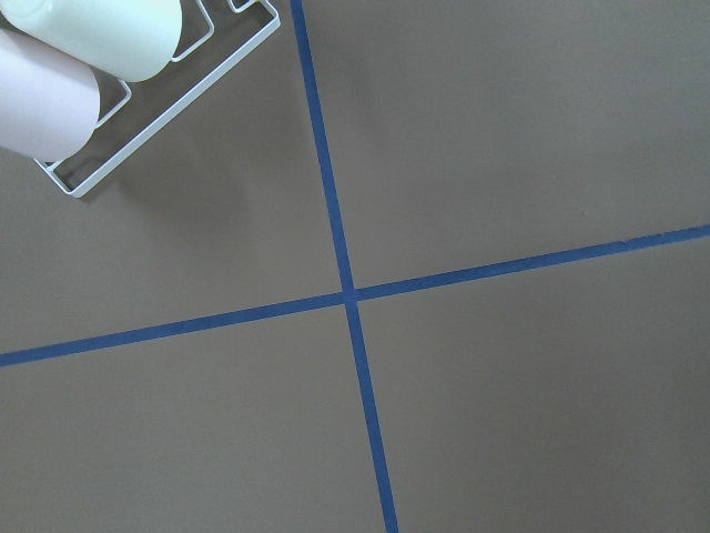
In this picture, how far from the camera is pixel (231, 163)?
423 mm.

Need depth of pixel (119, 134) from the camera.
420 mm.

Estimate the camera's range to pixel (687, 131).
438 mm.

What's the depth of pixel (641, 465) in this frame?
414 mm.

